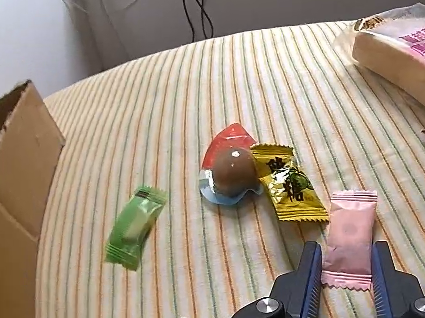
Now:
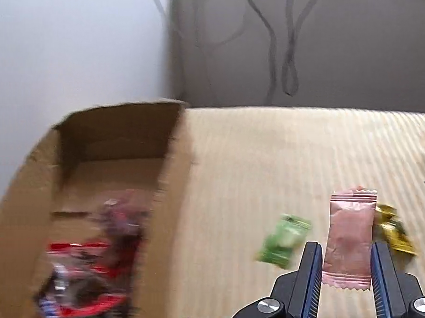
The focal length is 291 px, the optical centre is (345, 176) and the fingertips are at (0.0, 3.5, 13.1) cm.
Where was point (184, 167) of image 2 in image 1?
[50, 152]
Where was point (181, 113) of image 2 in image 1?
[26, 94]
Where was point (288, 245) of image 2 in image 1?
[134, 233]
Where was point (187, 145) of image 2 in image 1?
[47, 127]
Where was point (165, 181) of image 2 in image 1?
out of view
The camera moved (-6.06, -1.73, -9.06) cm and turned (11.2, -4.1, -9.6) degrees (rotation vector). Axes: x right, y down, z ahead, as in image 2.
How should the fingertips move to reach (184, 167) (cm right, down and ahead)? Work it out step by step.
In image 1: (50, 152)
Lens distortion: too large to triangulate
Estimated depth: about 21.8 cm
Right of the camera: about -13.5 cm
Down from the camera: about -0.8 cm
From the fingertips = (right, down, depth) - fingertips = (-13.5, -0.8, 21.8) - (0.0, 3.5, 13.1) = (-13.5, -4.3, 8.7) cm
Between the fingers? no
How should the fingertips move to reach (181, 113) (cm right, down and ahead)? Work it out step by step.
In image 1: (26, 94)
Lens distortion: too large to triangulate
Estimated depth: about 21.0 cm
Right of the camera: about -13.6 cm
Down from the camera: about -5.2 cm
From the fingertips = (right, down, depth) - fingertips = (-13.6, -5.2, 21.0) - (0.0, 3.5, 13.1) = (-13.6, -8.7, 7.9) cm
Between the fingers? no
